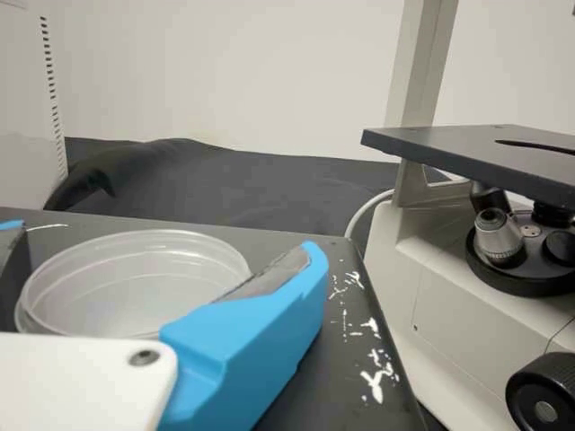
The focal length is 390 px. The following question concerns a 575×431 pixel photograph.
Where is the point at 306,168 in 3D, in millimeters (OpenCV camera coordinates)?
(31, -78, 652)

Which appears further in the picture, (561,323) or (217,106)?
(217,106)

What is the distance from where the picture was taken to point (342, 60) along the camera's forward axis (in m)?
0.925

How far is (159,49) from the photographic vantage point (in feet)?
3.175

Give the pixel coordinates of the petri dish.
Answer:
(127, 279)

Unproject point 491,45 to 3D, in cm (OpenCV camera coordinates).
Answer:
(45.9, -38.3, 89.3)

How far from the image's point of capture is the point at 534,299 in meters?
0.234

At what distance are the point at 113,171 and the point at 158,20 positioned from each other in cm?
56.1

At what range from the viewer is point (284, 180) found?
59.8 cm

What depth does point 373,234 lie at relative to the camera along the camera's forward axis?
347 millimetres

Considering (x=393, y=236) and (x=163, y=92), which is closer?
(x=393, y=236)

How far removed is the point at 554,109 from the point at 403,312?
878mm

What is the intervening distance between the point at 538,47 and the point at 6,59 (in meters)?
0.998

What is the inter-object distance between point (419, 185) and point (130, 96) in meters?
0.921

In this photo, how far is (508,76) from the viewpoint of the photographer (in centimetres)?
91.7

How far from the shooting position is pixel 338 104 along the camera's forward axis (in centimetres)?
96.3

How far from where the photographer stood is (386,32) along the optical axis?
0.892 m

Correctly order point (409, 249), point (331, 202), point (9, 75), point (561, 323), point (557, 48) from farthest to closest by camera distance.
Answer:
point (557, 48), point (331, 202), point (9, 75), point (409, 249), point (561, 323)
